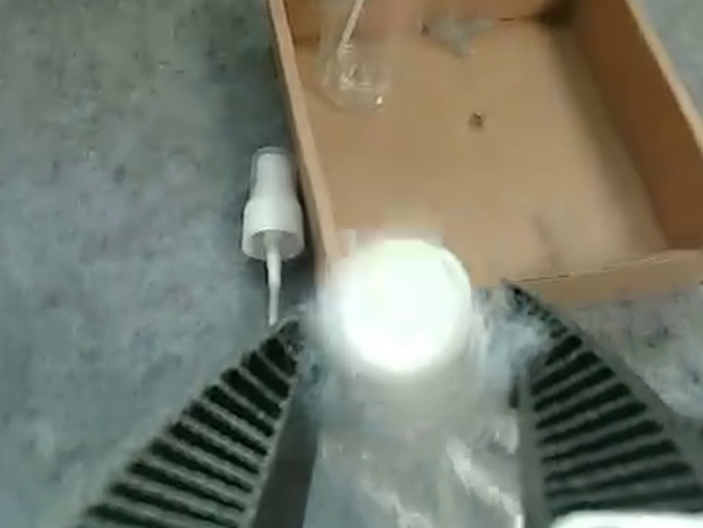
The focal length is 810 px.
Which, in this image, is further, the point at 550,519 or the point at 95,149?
the point at 95,149

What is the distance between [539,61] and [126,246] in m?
0.238

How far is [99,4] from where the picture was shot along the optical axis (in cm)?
43.2

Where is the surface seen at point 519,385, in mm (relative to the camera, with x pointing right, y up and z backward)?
(23, -17, -111)

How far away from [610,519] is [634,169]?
35.7 centimetres

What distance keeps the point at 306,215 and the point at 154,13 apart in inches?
6.12

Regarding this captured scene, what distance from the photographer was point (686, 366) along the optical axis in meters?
0.366

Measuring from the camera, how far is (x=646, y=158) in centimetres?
40.0

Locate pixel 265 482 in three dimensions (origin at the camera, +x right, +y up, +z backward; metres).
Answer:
(-0.010, -0.026, -0.099)

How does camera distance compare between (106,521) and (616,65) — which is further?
(616,65)

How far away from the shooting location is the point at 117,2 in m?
0.434

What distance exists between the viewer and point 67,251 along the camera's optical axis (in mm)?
369

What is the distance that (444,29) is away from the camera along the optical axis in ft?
1.444

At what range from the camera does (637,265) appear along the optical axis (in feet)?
1.142

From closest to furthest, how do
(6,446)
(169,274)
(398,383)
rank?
(398,383) → (6,446) → (169,274)

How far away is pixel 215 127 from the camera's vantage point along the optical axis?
0.402 metres

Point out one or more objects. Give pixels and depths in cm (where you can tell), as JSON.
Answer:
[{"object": "cardboard box", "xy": [626, 129], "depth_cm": 41.4}, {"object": "spray bottle", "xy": [430, 471]}]

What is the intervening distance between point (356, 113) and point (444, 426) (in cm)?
30.9
